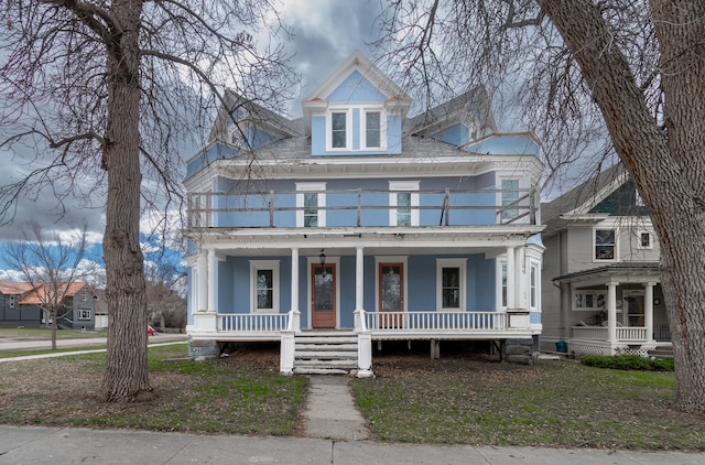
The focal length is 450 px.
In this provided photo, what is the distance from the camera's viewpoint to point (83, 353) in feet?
55.0

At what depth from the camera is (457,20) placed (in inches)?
295

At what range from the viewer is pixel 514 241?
508 inches

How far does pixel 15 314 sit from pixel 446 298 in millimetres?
54940

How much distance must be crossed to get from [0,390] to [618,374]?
15355 millimetres

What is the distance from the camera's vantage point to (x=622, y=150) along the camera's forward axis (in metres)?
7.21

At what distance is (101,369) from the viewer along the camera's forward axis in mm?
10836

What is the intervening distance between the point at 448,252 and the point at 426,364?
3.97 m

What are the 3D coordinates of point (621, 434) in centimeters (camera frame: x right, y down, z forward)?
(354, 266, 588)

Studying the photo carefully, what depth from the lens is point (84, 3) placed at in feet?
20.5

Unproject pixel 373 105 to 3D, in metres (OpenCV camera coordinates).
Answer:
(0.73, -4.33, 15.23)

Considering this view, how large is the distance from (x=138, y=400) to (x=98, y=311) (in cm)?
6075

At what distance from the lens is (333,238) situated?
1288cm

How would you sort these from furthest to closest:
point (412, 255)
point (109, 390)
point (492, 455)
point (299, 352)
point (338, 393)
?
point (412, 255) → point (299, 352) → point (338, 393) → point (109, 390) → point (492, 455)

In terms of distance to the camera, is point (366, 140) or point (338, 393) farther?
point (366, 140)

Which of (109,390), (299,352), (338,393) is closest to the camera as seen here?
(109,390)

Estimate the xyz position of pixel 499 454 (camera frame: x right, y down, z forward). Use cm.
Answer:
(168, 254, 512)

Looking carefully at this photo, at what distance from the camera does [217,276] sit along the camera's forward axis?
1467 cm

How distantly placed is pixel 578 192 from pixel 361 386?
20.5 feet

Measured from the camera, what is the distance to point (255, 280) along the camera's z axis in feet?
50.6

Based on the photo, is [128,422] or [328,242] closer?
[128,422]

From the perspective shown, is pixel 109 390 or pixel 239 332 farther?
pixel 239 332

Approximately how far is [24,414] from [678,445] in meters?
8.48
